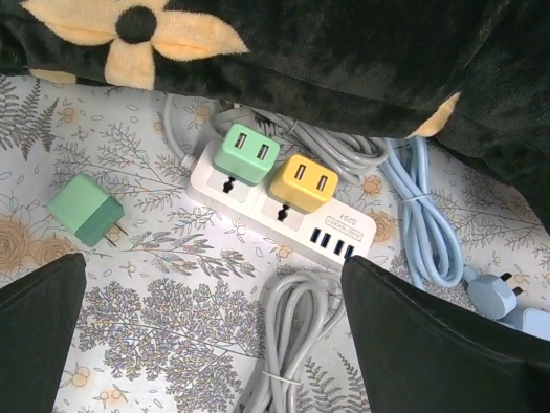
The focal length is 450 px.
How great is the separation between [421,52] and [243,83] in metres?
0.119

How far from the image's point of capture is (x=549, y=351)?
3.17 inches

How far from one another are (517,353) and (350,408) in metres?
0.336

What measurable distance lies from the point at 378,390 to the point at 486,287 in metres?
0.323

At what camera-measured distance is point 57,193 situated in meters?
0.353

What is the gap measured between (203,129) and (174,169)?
0.151ft

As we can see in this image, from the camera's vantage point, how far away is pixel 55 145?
362mm

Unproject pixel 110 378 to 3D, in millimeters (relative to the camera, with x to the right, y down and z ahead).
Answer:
(-127, 133, 334)

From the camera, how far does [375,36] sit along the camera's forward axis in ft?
0.962

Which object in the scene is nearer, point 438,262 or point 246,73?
point 246,73

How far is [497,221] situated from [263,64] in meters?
0.287

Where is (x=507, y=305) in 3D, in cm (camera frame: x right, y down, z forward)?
(19.3, 8.3, 40.0)

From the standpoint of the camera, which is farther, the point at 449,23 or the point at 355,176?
the point at 355,176

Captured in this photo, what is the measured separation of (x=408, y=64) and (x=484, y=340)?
257mm

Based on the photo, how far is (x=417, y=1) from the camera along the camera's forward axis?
28.3cm

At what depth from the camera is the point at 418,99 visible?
333 mm

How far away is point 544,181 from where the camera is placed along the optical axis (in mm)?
364

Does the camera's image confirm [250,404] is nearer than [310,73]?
No

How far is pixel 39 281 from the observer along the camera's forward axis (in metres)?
0.108

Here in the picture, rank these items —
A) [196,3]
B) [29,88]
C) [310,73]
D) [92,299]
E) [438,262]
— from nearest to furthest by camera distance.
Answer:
[196,3], [310,73], [92,299], [29,88], [438,262]

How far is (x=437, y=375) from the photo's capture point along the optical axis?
9.1 centimetres

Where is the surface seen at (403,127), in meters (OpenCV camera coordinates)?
(0.098, -0.061, 0.361)

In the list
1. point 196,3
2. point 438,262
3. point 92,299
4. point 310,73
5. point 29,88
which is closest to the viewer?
point 196,3
